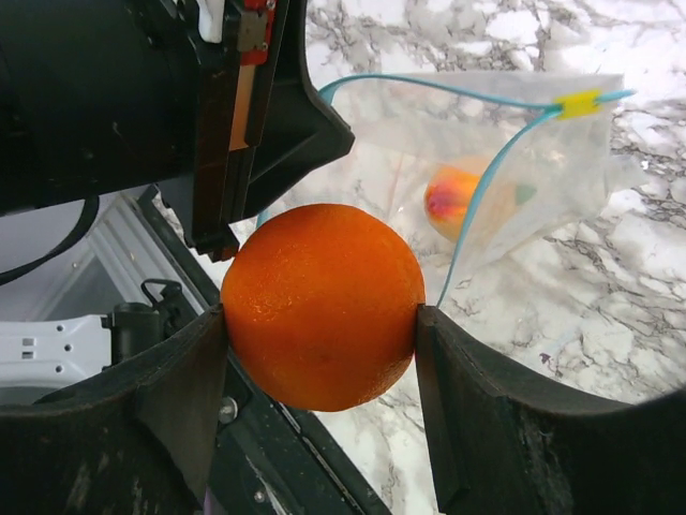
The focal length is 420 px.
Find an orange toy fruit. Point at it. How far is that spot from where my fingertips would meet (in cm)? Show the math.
Where the fingertips would meet: at (329, 315), depth ≈ 14.9 cm
Orange toy fruit: at (323, 289), depth ≈ 12.7 cm
Forward = object depth - fingertip depth = 12.7 - 14.9 = -2.2 cm
Right of the fingertips ≈ -0.1 cm
Down from the fingertips ≈ -1.1 cm
Straight-line distance = sqrt(forward^2 + right^2 + down^2) = sqrt((-2.2)^2 + (-0.1)^2 + (-1.1)^2) = 2.5 cm
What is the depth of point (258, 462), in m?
0.469
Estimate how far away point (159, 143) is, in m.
0.115
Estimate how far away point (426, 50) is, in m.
0.489
